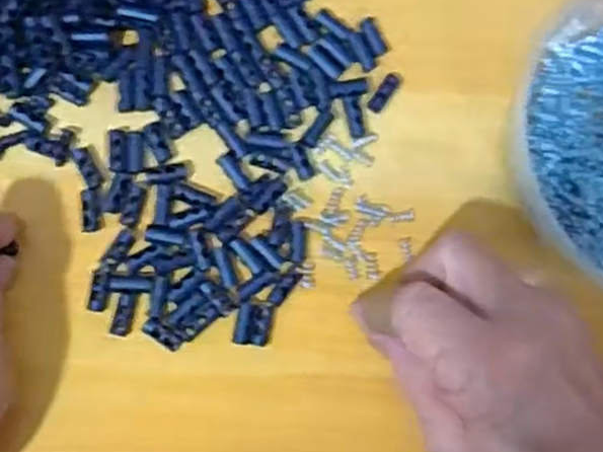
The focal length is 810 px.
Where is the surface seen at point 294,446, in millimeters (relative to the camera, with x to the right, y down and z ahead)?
(-4, 99, 361)

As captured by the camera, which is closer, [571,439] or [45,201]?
[571,439]

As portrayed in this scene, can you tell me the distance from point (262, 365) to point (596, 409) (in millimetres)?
136

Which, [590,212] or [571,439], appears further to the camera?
[590,212]

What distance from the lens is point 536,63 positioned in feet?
1.254

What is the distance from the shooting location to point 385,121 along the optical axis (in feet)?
1.241

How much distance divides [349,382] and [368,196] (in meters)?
0.085

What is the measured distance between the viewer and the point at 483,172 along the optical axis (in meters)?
0.381

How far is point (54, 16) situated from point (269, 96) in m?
0.099

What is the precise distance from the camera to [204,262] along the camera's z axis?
353 millimetres

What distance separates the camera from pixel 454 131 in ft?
1.251

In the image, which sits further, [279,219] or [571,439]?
[279,219]

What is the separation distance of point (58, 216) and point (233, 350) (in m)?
0.097

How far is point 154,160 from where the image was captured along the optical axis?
14.03 inches

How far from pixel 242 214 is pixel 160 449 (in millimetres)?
109

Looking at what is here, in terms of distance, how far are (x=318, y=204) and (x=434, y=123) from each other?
66 millimetres

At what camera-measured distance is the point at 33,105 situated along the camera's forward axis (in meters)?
0.352

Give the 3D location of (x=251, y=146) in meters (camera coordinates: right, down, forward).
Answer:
(-0.023, -0.036, 0.363)

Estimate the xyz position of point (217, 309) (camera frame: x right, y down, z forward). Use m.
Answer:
(-0.037, 0.037, 0.353)

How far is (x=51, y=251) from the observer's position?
0.348 m

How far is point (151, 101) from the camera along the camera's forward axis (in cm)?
36.0
